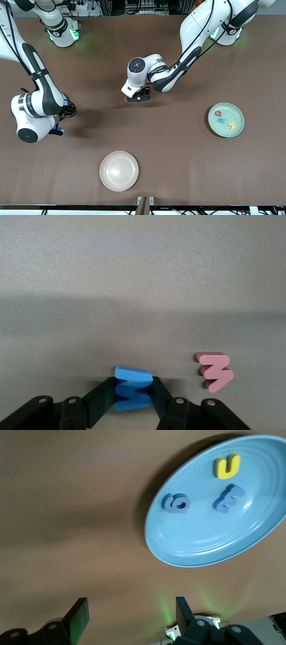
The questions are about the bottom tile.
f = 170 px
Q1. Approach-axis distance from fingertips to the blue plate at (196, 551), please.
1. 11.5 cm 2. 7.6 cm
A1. 1

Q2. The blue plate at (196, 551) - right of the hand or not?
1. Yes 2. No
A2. 1

